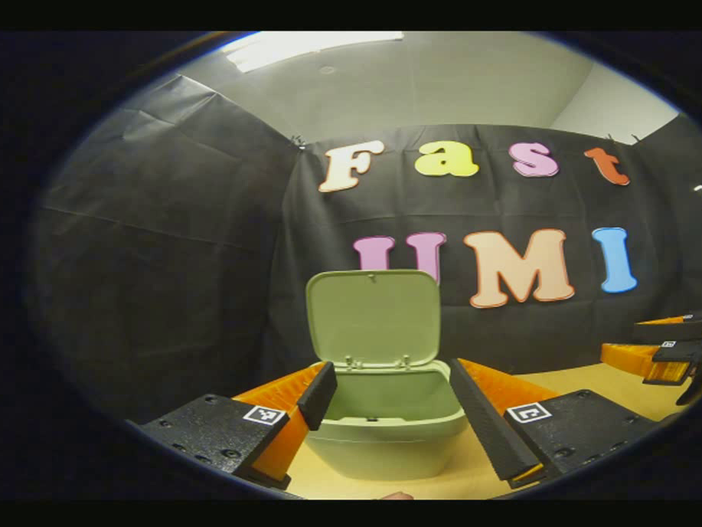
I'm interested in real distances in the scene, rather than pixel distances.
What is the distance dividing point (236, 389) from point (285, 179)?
1055 millimetres

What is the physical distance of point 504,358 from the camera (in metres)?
0.649

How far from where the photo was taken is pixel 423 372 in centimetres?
33.1

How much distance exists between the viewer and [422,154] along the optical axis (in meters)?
0.880

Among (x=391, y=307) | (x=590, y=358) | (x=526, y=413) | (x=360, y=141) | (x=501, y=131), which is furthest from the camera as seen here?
(x=360, y=141)

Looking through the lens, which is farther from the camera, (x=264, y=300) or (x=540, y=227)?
(x=264, y=300)

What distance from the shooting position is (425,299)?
0.341 meters

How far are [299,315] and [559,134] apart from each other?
146.7cm

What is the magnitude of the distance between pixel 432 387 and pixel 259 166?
105.9 cm

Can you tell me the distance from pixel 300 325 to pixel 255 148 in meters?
0.882

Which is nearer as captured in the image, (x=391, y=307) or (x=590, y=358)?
(x=391, y=307)

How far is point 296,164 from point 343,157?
0.277m

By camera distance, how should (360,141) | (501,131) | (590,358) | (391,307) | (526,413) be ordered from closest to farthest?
(526,413) → (391,307) → (590,358) → (501,131) → (360,141)

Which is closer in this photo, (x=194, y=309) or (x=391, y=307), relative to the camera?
(x=391, y=307)

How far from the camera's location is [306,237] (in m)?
0.998

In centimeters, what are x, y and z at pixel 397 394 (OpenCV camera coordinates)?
(6.9, 25.0, 34.5)

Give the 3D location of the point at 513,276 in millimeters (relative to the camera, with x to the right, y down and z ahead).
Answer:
(501, 44, 628)

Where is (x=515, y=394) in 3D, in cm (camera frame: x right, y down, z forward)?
(7.2, 6.9, 7.5)

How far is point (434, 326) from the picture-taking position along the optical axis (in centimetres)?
33.8

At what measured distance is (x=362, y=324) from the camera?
0.359 metres

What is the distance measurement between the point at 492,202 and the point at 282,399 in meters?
0.852

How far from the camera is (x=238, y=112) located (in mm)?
766

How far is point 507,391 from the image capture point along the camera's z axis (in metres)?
0.081
